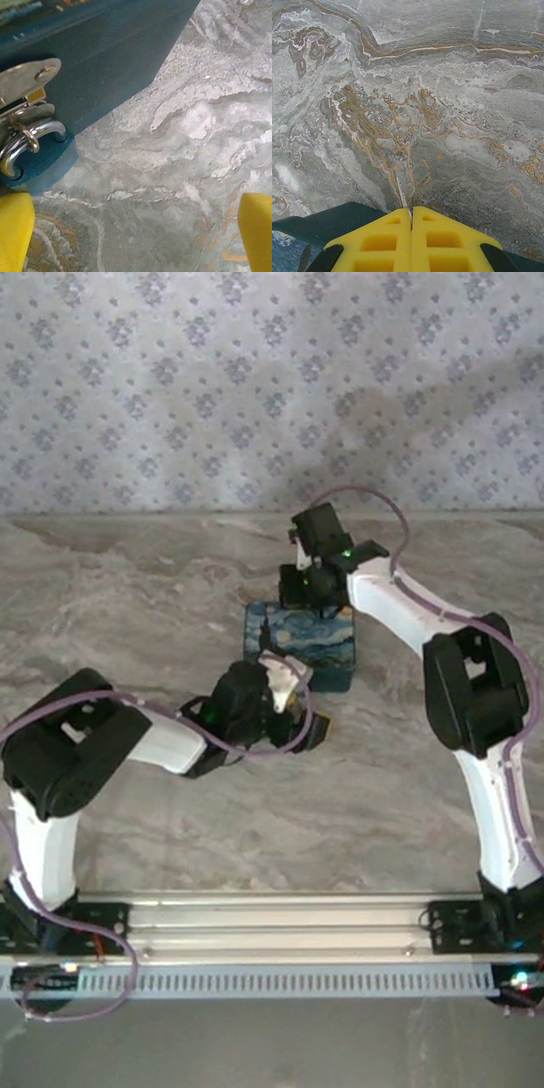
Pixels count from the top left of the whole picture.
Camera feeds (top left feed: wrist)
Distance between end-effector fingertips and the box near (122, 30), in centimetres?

5.9

